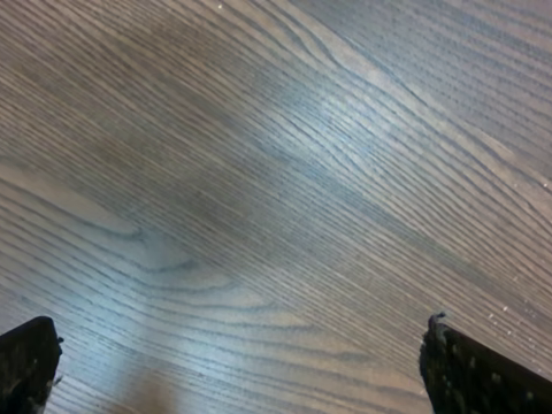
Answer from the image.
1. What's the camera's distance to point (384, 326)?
It's 26.6 cm away.
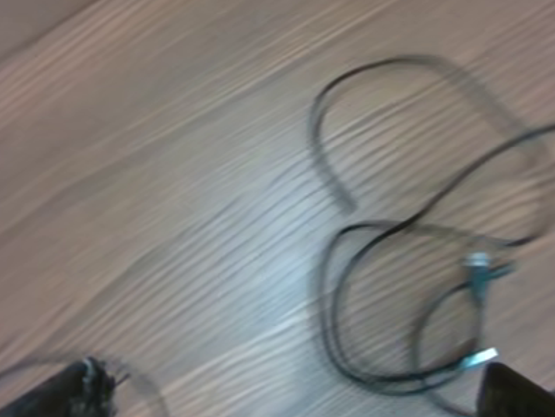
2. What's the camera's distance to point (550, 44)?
It's 41.8 cm away.
